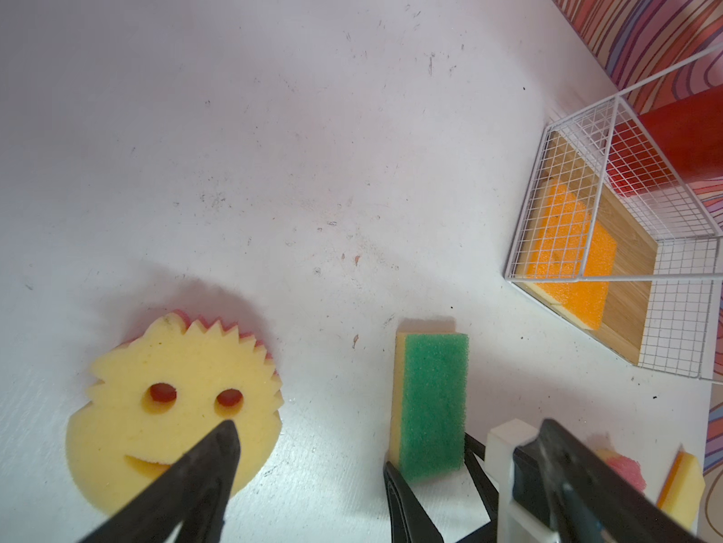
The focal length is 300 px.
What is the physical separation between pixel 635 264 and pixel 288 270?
50.2cm

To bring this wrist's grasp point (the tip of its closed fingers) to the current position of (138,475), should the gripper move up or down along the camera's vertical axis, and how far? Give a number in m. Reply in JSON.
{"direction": "down", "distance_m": 0.049}

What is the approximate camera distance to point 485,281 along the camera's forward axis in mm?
317

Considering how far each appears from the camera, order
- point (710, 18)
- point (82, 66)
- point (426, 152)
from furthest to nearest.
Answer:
1. point (710, 18)
2. point (426, 152)
3. point (82, 66)

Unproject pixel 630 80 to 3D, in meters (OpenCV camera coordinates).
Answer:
(0.441, -0.291, 0.453)

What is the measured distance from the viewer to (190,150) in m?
0.215

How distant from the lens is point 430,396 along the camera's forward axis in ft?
0.866

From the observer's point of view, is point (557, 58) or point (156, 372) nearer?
point (156, 372)

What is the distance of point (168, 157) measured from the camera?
0.687 ft

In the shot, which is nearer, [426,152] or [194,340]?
[194,340]

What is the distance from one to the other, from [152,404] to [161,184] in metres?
0.126

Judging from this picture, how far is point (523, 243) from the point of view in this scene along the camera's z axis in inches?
12.87

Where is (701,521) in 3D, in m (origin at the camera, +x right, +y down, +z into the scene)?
(0.668, 0.461, 0.545)

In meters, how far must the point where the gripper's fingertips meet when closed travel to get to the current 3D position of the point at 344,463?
0.188

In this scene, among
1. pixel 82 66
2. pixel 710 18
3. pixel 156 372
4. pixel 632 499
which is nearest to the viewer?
pixel 632 499

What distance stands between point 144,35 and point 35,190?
110 millimetres

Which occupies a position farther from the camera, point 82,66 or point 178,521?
point 82,66

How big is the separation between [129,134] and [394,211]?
192mm

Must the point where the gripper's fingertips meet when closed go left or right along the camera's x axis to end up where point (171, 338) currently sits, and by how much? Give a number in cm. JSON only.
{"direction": "left", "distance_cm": 10.9}

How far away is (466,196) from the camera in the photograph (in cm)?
30.9

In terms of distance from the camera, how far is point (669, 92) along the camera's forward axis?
17.60 inches

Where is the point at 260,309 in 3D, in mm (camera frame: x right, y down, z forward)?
(-72, 26, 230)

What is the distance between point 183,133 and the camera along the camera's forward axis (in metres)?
0.213

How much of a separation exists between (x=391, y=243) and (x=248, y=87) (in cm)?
15.8

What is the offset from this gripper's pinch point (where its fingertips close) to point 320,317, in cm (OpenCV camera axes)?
(-3.9, -1.5, 15.3)

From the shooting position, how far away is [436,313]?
29.2cm

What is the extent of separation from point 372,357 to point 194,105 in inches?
8.66
